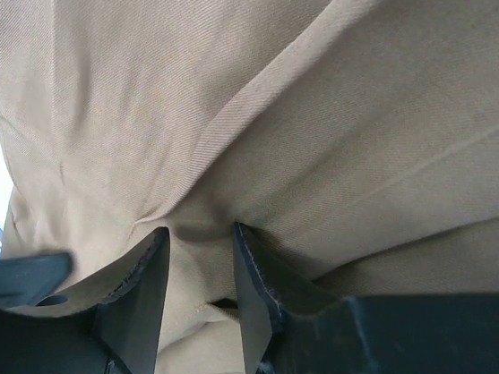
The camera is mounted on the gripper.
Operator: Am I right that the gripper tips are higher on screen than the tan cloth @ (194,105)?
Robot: no
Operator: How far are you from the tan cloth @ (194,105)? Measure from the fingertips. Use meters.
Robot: 0.054 m
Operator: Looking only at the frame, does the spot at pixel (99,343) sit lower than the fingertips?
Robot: yes
